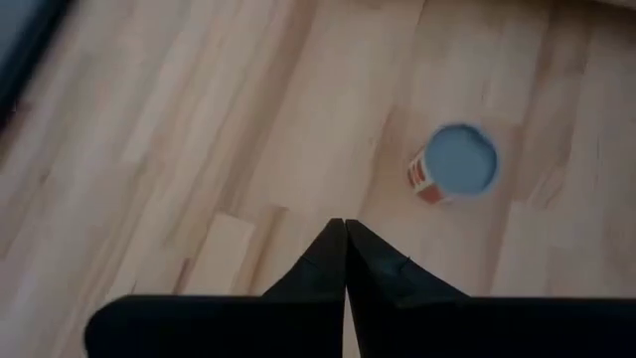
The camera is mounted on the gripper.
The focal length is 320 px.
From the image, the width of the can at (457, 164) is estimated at 78mm.
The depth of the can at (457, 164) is 271mm.
